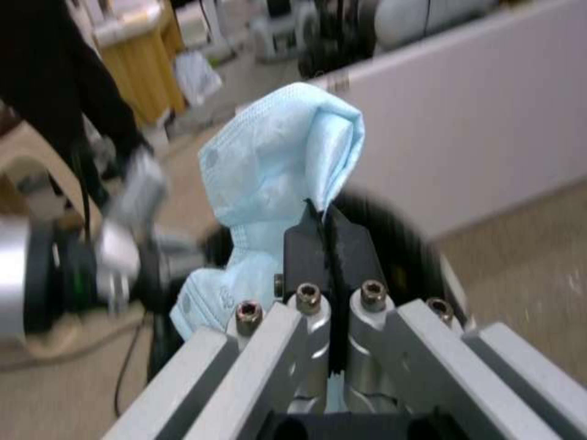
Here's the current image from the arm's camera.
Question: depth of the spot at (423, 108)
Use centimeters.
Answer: 65.7

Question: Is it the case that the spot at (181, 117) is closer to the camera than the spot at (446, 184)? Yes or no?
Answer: No

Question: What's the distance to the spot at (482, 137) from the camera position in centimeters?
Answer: 72.1

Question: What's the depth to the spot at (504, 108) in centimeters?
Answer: 70.0

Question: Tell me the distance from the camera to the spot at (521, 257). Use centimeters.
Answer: 75.1

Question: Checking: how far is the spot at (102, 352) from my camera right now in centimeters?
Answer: 85.9

